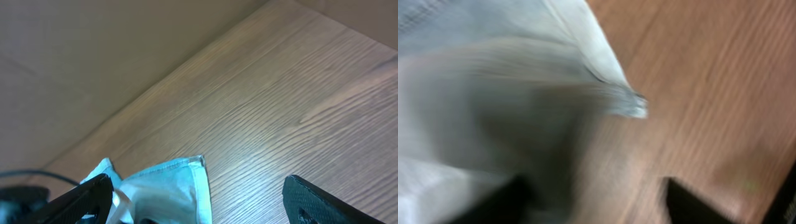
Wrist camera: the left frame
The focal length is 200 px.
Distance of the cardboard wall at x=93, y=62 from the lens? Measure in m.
~0.520 m.
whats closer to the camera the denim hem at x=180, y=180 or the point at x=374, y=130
The point at x=374, y=130.
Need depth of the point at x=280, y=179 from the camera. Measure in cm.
~40.7 cm.
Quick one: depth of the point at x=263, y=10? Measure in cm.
~64.1 cm.
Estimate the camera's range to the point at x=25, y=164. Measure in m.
~0.663 m.
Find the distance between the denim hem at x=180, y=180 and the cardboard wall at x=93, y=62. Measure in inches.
~14.7 in.
